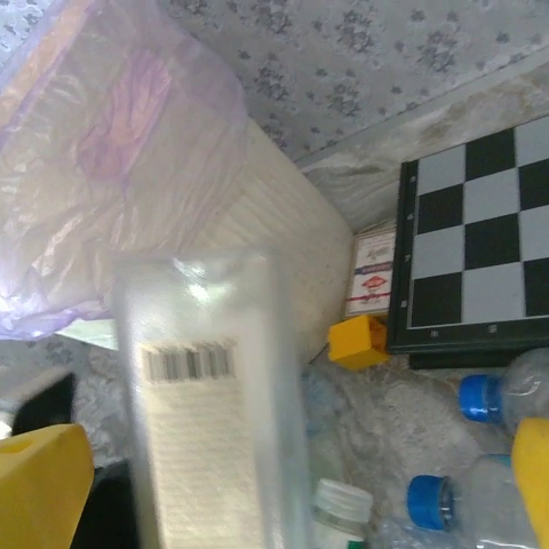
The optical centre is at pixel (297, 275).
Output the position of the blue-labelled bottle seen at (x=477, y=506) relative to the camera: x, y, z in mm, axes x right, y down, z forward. (98, 126, 242)
